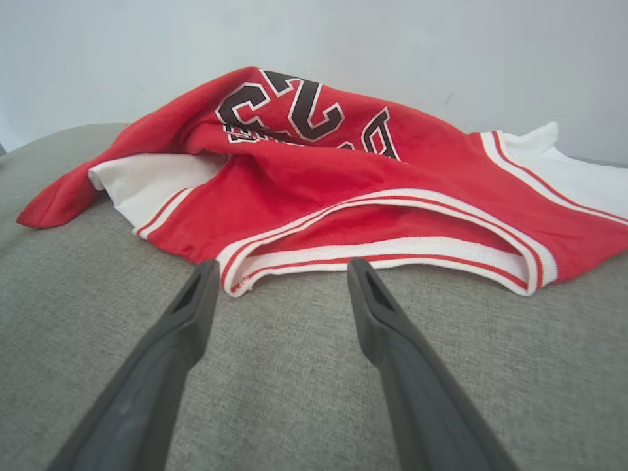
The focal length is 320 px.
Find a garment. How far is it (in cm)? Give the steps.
Pixel: (284, 175)
Edge pixels: (101, 155), (620, 251)
Size in pixels = sqrt((620 - 101)**2 + (251 - 155)**2) = 528 px
Actual size ~ 31.3 cm
Depth = focal length * actual size / size in pixels = 320 * 31.3 / 528 = 19.0 cm
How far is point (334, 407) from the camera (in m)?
0.121
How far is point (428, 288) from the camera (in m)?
0.155
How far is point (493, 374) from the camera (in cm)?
12.3
